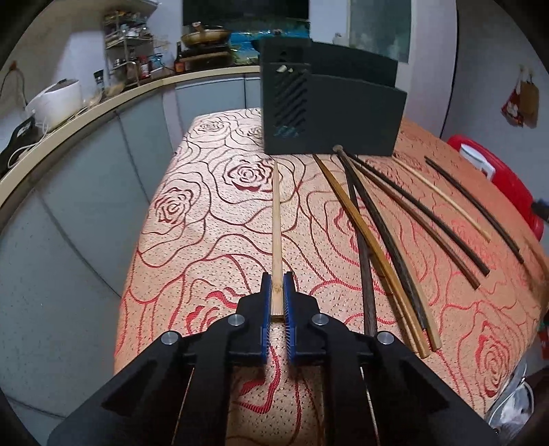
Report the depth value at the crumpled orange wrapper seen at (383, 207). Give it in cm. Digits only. can't see any crumpled orange wrapper
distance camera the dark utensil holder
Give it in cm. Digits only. 24.2
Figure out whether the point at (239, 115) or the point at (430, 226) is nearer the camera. point at (430, 226)
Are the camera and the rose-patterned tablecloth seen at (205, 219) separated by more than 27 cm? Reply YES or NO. NO
